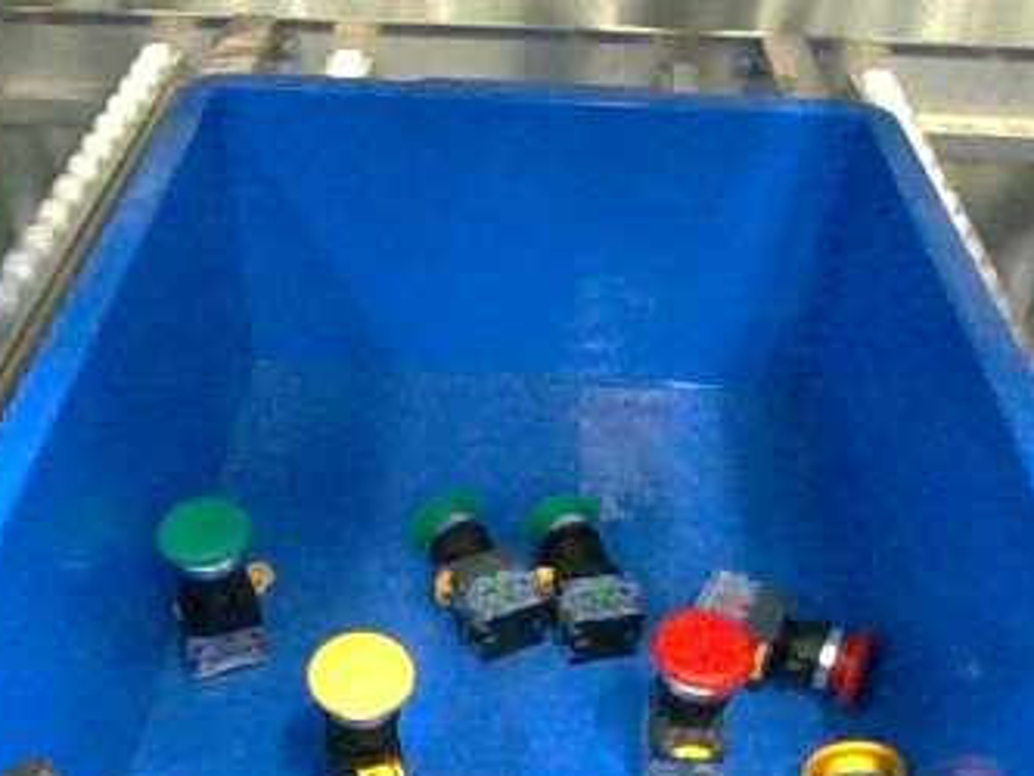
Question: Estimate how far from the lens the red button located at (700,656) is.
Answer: Somewhere near 47.5 centimetres.

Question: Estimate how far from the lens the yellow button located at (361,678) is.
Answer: Somewhere near 46.9 centimetres.

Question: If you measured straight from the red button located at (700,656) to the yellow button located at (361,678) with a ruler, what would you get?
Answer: I'd say 12.9 centimetres.

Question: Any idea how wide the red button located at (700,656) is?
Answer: My estimate is 4.0 centimetres.

